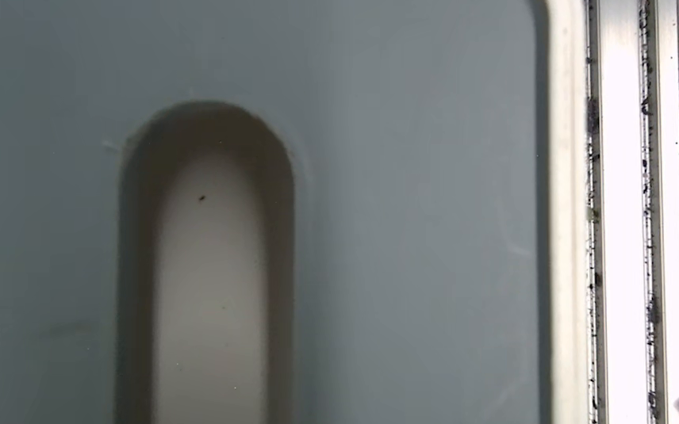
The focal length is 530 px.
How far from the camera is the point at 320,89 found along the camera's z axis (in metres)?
0.089

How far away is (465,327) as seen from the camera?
79mm

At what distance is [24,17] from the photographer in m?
0.104

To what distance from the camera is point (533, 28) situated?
8.2 centimetres

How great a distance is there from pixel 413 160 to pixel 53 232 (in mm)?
61

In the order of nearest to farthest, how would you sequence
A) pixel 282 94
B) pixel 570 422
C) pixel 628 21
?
pixel 570 422
pixel 282 94
pixel 628 21

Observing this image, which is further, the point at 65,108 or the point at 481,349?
the point at 65,108

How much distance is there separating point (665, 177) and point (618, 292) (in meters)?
0.061

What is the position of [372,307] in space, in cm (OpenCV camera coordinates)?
(0.6, 1.4, 8.4)

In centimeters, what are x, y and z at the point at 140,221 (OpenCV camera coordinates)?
(-3.3, 0.2, 10.1)

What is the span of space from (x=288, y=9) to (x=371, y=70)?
17mm

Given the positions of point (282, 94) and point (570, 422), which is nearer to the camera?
point (570, 422)

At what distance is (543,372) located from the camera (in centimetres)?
7.5

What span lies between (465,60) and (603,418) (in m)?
0.232

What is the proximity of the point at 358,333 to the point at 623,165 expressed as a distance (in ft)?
0.749

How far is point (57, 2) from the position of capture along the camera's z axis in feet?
0.340

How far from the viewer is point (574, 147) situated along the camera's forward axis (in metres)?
0.077

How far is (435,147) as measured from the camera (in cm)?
8.4

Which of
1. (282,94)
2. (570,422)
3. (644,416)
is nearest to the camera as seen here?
(570,422)

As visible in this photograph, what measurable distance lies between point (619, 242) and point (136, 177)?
0.770 feet

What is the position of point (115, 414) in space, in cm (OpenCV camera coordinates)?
(-3.6, 3.1, 9.4)

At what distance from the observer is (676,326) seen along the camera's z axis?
240 mm
